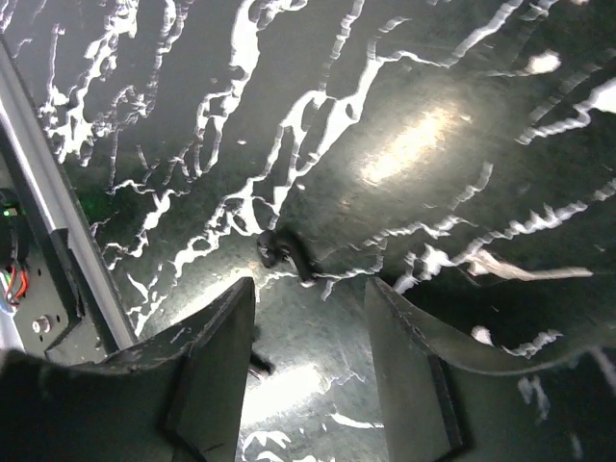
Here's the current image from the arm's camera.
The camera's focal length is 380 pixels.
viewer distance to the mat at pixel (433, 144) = 134 millimetres.
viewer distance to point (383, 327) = 112 millimetres.
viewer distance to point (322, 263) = 164 millimetres.
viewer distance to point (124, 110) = 225 millimetres.
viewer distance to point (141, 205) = 227 millimetres.
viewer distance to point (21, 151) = 293 millimetres.
